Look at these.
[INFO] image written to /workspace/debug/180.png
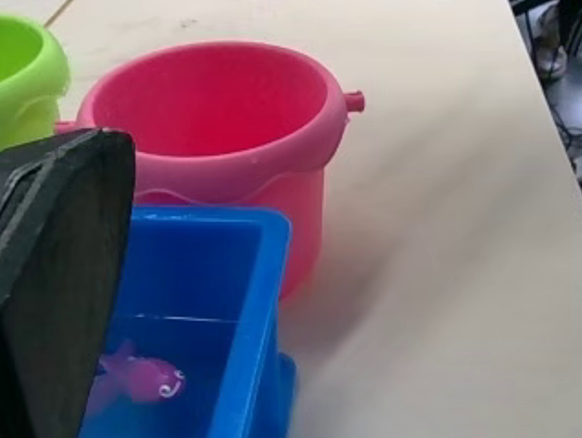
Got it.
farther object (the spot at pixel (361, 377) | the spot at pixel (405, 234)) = spot at pixel (405, 234)
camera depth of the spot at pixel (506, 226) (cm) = 36.5
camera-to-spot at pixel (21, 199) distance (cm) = 7.0
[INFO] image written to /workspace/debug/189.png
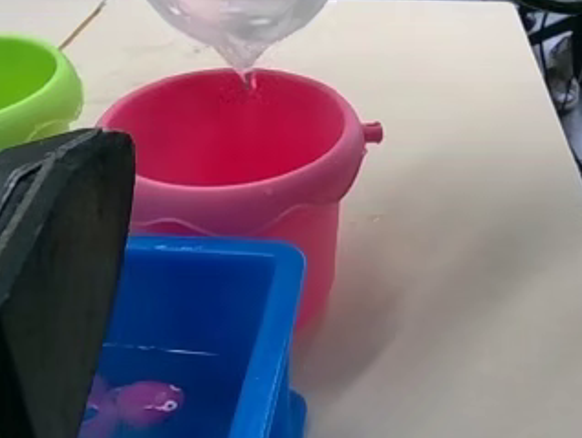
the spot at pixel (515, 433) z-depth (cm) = 27.5
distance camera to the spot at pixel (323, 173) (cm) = 27.0
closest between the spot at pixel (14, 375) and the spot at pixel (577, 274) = spot at pixel (14, 375)
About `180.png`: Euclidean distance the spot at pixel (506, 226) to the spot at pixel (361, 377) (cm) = 12.3
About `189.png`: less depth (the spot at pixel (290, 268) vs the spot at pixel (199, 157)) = spot at pixel (290, 268)
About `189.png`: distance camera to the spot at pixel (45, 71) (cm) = 36.8
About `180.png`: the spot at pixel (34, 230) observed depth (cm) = 6.6
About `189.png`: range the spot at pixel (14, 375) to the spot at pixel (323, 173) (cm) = 21.2
